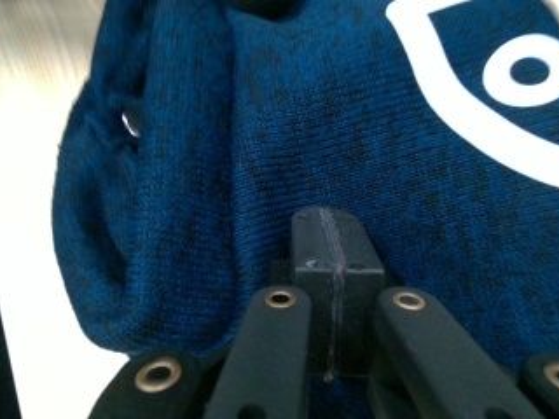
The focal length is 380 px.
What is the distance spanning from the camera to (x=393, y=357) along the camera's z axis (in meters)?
0.062

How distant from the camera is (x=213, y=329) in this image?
0.098 m

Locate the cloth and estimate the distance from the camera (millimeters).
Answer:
(290,131), 125 millimeters

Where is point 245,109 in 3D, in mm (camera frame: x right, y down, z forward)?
(-12, -35, 133)

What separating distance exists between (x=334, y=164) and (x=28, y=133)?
14.4cm

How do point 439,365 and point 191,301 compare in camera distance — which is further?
point 191,301

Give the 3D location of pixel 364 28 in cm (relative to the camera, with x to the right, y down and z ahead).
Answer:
(3.2, -6.9, 14.4)

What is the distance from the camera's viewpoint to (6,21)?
21.8 cm

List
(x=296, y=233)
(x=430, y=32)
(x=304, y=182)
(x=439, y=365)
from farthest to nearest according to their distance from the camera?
(x=430, y=32)
(x=304, y=182)
(x=296, y=233)
(x=439, y=365)

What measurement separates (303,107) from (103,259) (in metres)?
0.078

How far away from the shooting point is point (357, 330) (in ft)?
0.263

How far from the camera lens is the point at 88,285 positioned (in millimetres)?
98

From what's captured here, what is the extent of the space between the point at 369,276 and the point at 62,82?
185mm

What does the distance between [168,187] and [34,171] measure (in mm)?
94

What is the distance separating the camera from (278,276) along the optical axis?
9.0 cm

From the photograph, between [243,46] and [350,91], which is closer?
[350,91]

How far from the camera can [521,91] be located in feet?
0.411

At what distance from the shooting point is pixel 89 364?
0.396 feet
